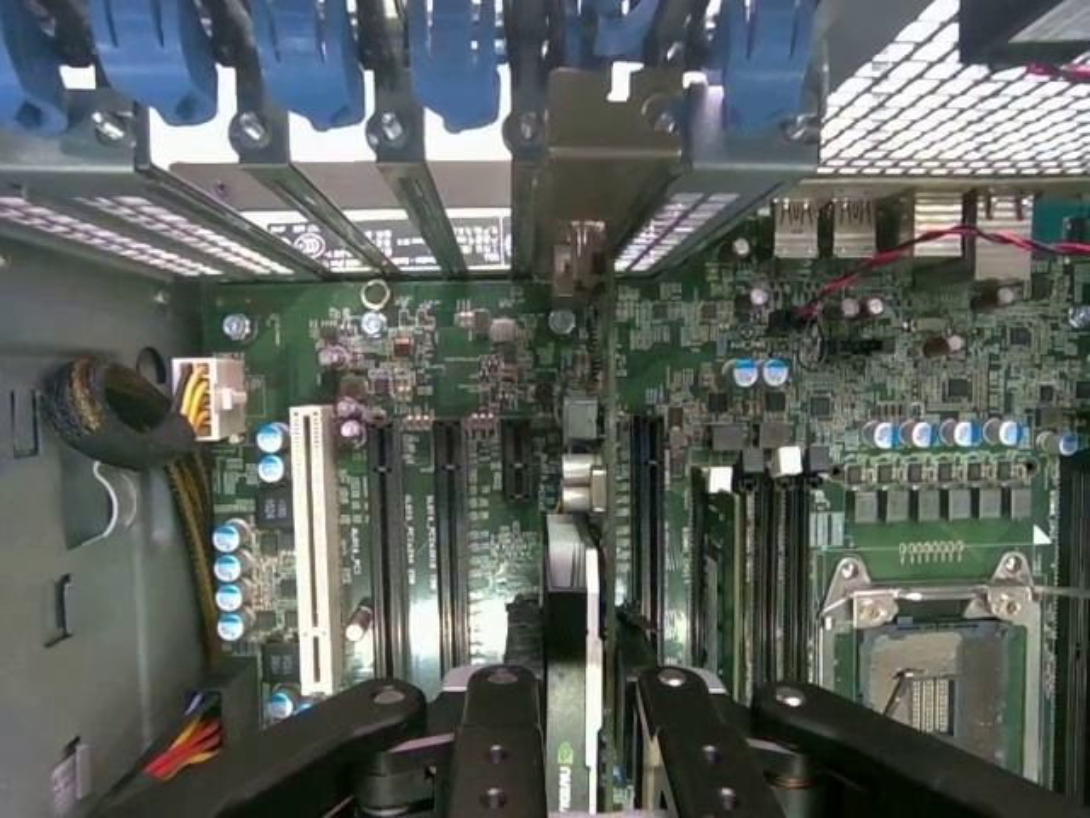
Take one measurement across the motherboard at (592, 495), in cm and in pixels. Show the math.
Real size ~ 27.5 cm
Edges: (212, 476), (1058, 520)
Size in pixels = sqrt((1058 - 212)**2 + (520 - 476)**2) = 847 px
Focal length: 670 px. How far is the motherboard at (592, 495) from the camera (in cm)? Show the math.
Depth = focal length * real size / size in pixels = 670 * 27.5 / 847 = 21.8 cm
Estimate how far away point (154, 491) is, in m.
0.189
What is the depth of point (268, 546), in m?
0.207
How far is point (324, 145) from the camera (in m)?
0.101
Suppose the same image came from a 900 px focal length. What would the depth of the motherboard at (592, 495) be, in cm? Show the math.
Depth = focal length * real size / size in pixels = 900 * 27.5 / 847 = 29.2 cm
